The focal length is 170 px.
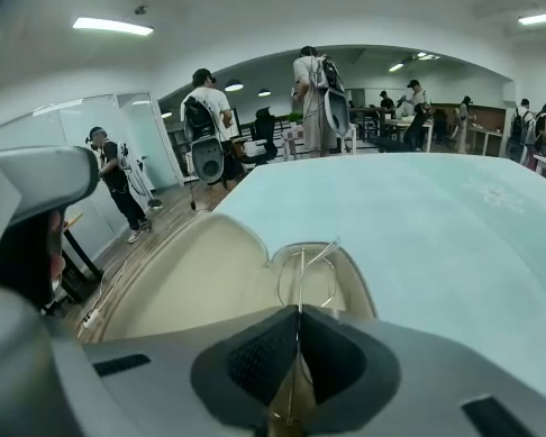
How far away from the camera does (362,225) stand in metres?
0.22

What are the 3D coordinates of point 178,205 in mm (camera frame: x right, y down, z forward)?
(-1635, -236, 2797)

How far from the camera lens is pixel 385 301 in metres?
0.12

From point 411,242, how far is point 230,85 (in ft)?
16.39

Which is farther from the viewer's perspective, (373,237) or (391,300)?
(373,237)

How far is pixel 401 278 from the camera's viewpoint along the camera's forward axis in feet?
0.44

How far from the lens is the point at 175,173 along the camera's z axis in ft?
12.47

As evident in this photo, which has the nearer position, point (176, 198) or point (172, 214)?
point (172, 214)

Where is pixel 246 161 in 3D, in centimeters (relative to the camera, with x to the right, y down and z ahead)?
(-41.1, -86.7, 253.1)

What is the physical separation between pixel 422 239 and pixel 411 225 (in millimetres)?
33

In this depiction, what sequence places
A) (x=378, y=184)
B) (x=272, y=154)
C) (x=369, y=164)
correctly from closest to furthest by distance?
(x=378, y=184), (x=369, y=164), (x=272, y=154)

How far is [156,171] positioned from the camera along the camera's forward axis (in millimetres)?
3618

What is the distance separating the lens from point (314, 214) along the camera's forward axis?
0.901 ft

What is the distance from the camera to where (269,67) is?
3834 mm

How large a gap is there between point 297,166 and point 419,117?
254.3cm

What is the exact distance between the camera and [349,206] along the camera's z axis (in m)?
0.27

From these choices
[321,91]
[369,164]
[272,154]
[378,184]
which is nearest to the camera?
[378,184]

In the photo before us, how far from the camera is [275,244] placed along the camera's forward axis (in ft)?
0.76

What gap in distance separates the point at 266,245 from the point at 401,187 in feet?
0.96

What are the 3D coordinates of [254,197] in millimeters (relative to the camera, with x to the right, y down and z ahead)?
(-43, -49, 390)

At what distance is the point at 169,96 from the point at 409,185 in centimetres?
446.8

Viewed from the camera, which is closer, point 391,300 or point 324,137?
point 391,300

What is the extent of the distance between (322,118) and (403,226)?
1.62 metres
